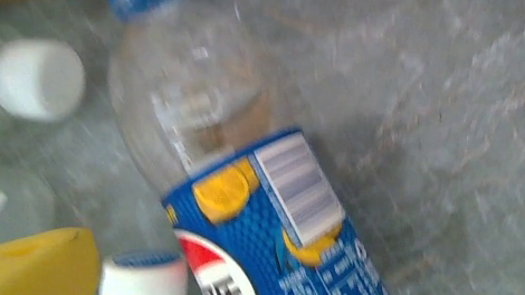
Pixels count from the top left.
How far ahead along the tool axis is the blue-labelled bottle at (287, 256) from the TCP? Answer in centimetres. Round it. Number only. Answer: 3
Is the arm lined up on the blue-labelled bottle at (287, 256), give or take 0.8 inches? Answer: No.
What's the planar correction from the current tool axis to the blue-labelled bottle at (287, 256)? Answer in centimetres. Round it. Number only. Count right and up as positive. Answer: (-1, -4)
